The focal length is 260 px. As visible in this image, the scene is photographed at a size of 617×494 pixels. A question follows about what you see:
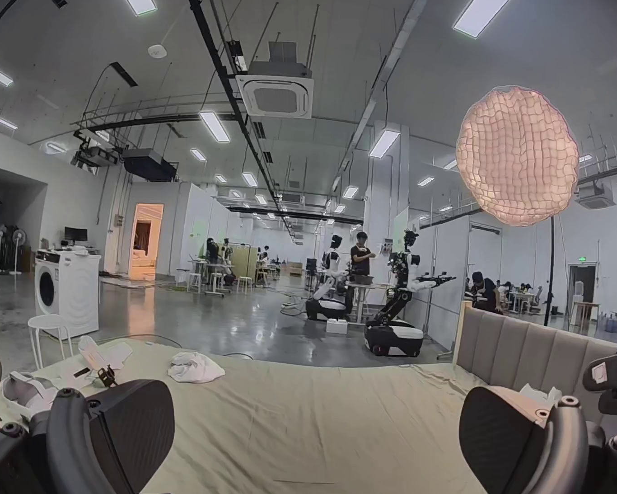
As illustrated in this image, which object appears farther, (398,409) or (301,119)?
(301,119)

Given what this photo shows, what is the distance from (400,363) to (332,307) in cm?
189.6

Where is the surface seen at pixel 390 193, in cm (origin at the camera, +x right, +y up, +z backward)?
(216.8, 144.5, -651.7)

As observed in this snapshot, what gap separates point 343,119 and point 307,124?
1073 millimetres

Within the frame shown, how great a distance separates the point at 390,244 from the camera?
20.619 ft

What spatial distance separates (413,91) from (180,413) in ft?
21.651

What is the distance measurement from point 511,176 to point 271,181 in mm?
7640

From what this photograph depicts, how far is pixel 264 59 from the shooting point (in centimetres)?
461.2

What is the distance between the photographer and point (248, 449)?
1.743ft

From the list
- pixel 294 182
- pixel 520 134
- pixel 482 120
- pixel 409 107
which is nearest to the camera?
pixel 520 134

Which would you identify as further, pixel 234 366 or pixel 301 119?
pixel 301 119

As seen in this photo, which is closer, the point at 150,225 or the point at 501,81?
the point at 501,81

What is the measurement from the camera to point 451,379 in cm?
102.7

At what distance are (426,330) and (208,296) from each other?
4.589 meters

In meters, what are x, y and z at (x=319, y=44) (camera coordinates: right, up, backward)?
(0.166, 4.025, -4.084)

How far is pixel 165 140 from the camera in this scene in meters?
6.388

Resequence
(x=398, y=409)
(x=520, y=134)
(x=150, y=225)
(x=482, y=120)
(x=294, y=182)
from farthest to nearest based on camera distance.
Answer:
(x=294, y=182), (x=150, y=225), (x=482, y=120), (x=520, y=134), (x=398, y=409)

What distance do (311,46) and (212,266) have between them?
5.681 metres

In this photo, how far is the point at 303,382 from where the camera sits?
3.306ft

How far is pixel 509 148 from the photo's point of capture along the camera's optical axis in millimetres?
1108

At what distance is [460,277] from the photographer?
2.780 m

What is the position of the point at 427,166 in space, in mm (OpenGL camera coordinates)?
(3731, 2609, -7322)

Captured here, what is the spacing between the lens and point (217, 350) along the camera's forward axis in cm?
256.1
